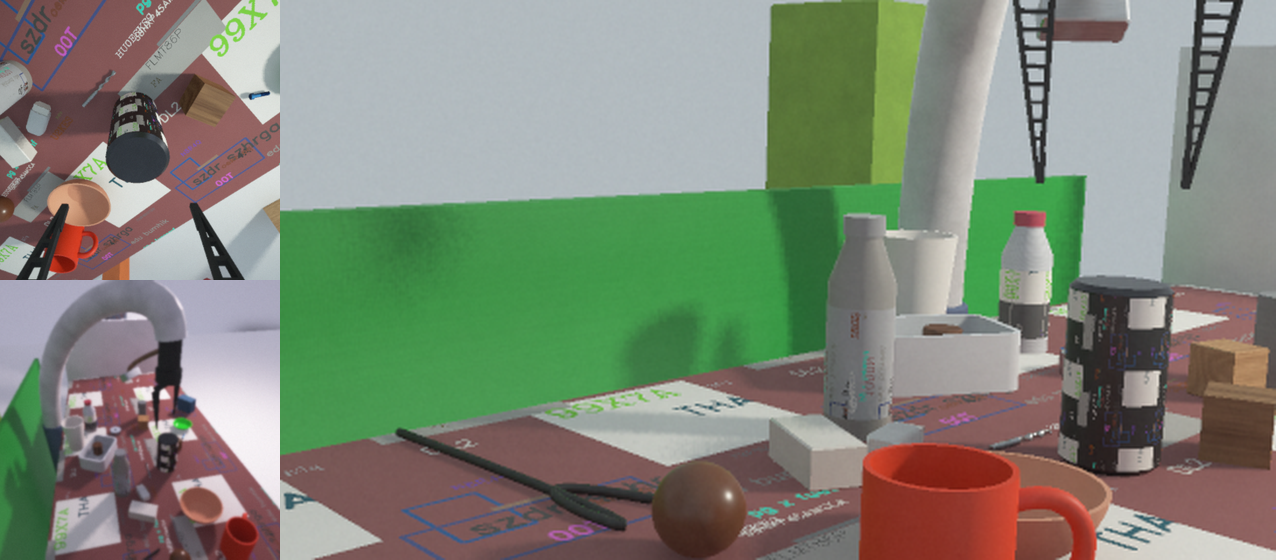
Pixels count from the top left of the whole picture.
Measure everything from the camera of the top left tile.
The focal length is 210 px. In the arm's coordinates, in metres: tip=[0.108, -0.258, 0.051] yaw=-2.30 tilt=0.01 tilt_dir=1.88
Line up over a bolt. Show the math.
Bolt: at (258, 95)
Going straight down, the gripper lands at: (129, 155)
Error right in the picture ≈ 0.183 m
Error up in the picture ≈ 0.020 m
Picture right, in the arm's axes = (cos(yaw), sin(yaw)) = (cos(-2.30), sin(-2.30)) = (-0.666, -0.746)
Picture up, in the arm's axes = (-sin(yaw), cos(yaw)) = (0.746, -0.666)
Move = error right × picture right + error up × picture up = 0.183 × (-0.666, -0.746) + 0.020 × (0.746, -0.666) = (-0.107, -0.150) m
Target = tip + move = (0.108, -0.258) + (-0.107, -0.150) = (0.001, -0.408) m
Length of the move = √((-0.107)² + (-0.150)²) = 0.184 m
Lined up before the move (within 0.02 m)? 0.184 ≥ 0.02, so no
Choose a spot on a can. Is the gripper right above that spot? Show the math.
Can: at (136, 140)
Going straight down, the gripper lands at: (129, 155)
Error right in the picture ≈ 0.006 m
Error up in the picture ≈ 0.017 m
Picture right, in the arm's axes = (cos(yaw), sin(yaw)) = (cos(-2.30), sin(-2.30)) = (-0.666, -0.746)
Picture up, in the arm's axes = (-sin(yaw), cos(yaw)) = (0.746, -0.666)
Move = error right × picture right + error up × picture up = 0.006 × (-0.666, -0.746) + 0.017 × (0.746, -0.666) = (0.009, -0.016) m
Target = tip + move = (0.108, -0.258) + (0.009, -0.016) = (0.117, -0.274) m
Length of the move = √(0.009² + (-0.016)²) = 0.018 m
Lined up (within 0.02 m)? 0.018 < 0.02, so yes
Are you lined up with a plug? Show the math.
Plug: at (38, 118)
Going straight down, the gripper lands at: (129, 155)
Error right in the picture ≈ -0.131 m
Error up in the picture ≈ -0.008 m, ignoring height (the point only appears above the landing spot because of the viewpoint)
Picture right, in the arm's axes = (cos(yaw), sin(yaw)) = (cos(-2.30), sin(-2.30)) = (-0.666, -0.746)
Picture up, in the arm's axes = (-sin(yaw), cos(yaw)) = (0.746, -0.666)
Move = error right × picture right + error up × picture up = -0.131 × (-0.666, -0.746) + (-0.008) × (0.746, -0.666) = (0.081, 0.103) m
Target = tip + move = (0.108, -0.258) + (0.081, 0.103) = (0.189, -0.155) m
Length of the move = √(0.081² + 0.103²) = 0.131 m
Lined up (within 0.02 m)? 0.131 ≥ 0.02, so no
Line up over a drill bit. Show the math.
Drill bit: at (98, 88)
Going straight down, the gripper lands at: (129, 155)
Error right in the picture ≈ -0.043 m
Error up in the picture ≈ 0.030 m
Picture right, in the arm's axes = (cos(yaw), sin(yaw)) = (cos(-2.30), sin(-2.30)) = (-0.666, -0.746)
Picture up, in the arm's axes = (-sin(yaw), cos(yaw)) = (0.746, -0.666)
Move = error right × picture right + error up × picture up = -0.043 × (-0.666, -0.746) + 0.030 × (0.746, -0.666) = (0.051, 0.012) m
Target = tip + move = (0.108, -0.258) + (0.051, 0.012) = (0.159, -0.246) m
Length of the move = √(0.051² + 0.012²) = 0.052 m
Lined up before the move (within 0.02 m)? 0.052 ≥ 0.02, so no
